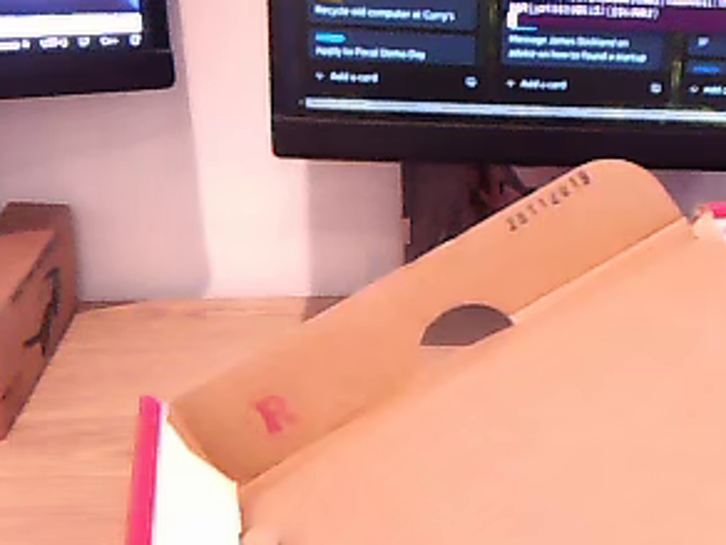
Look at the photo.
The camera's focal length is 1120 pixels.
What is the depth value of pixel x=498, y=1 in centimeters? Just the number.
47.2
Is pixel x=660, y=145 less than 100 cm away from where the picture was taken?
Yep.
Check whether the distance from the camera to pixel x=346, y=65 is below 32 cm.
Nope.
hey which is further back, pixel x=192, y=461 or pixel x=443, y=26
pixel x=443, y=26
